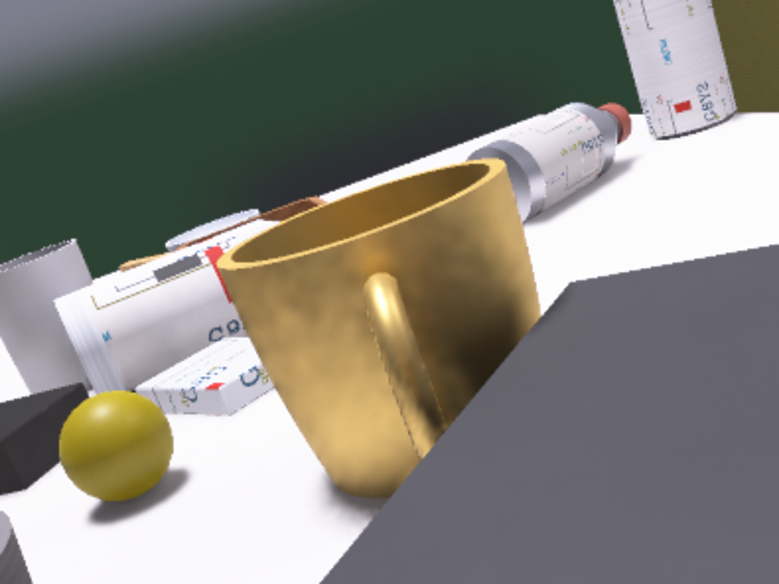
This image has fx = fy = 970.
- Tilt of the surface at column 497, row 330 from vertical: 6 degrees
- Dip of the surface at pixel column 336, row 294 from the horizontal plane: 88 degrees
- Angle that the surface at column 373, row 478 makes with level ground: 78 degrees
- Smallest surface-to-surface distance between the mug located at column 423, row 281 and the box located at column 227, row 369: 93mm
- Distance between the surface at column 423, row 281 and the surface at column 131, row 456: 152mm
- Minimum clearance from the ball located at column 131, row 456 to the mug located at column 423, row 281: 64mm
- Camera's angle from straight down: 77 degrees
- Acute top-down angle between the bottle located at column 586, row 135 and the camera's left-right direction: 46 degrees
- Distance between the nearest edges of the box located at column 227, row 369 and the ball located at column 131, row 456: 44mm
